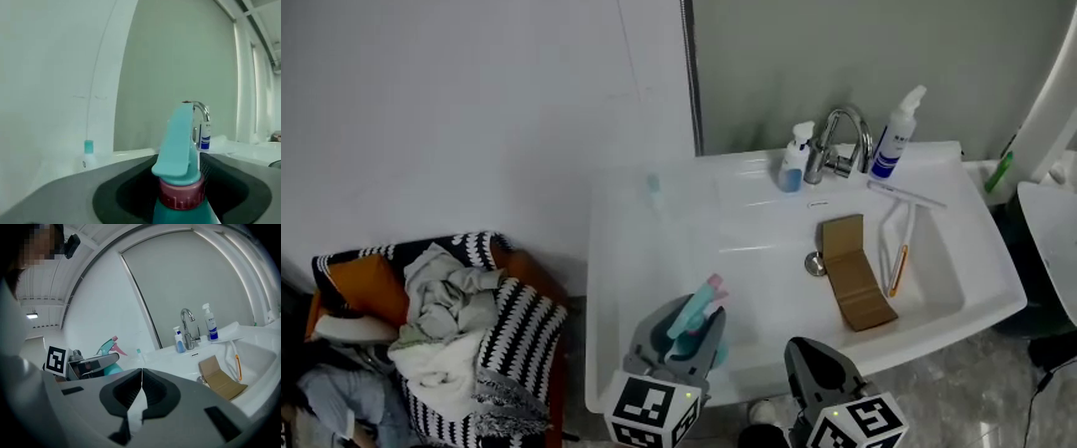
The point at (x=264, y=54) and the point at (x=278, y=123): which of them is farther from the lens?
the point at (x=278, y=123)
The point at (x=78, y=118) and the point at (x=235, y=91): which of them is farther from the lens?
the point at (x=235, y=91)
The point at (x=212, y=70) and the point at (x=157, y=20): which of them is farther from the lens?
the point at (x=212, y=70)
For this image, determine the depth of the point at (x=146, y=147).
72 cm
